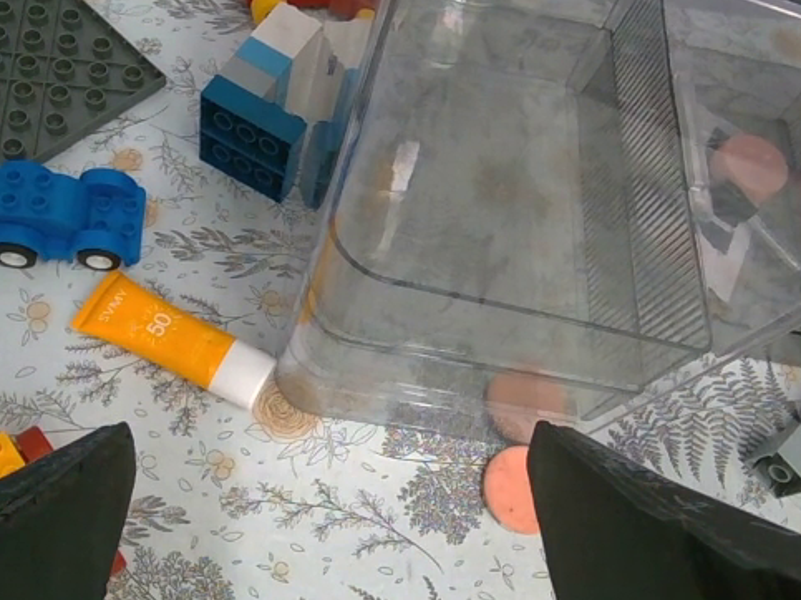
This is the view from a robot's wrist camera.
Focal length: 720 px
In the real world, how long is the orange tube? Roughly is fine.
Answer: 114 millimeters
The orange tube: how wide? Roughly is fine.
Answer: 33 millimeters
